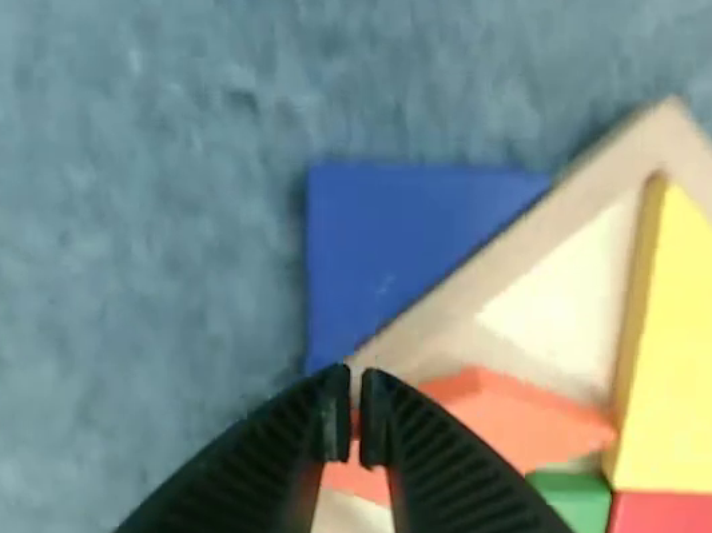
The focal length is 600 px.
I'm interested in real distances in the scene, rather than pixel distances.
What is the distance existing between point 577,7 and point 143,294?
10.5 centimetres

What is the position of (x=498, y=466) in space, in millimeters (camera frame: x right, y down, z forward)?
(22, 31, 92)

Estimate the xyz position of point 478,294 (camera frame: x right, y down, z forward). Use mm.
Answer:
(24, 6, 118)

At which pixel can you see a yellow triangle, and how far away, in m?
[703,349], 0.117 m

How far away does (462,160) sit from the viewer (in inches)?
4.69

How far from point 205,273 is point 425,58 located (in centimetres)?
6.3

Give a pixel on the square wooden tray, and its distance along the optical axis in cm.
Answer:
(675, 130), 10.6 cm

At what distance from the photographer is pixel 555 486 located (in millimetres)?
131

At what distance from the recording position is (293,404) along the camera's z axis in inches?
4.28

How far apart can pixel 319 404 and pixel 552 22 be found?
83 millimetres

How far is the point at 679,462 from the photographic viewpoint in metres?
0.12

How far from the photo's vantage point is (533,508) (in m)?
0.08

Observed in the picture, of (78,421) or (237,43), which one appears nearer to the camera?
(237,43)

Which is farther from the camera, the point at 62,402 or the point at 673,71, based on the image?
the point at 62,402

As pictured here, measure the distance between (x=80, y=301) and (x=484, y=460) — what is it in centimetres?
9.2

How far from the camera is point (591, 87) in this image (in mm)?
114

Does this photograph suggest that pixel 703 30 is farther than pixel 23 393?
No

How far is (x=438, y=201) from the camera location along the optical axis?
0.11m

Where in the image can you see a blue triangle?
(402, 255)

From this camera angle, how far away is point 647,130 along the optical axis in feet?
0.35
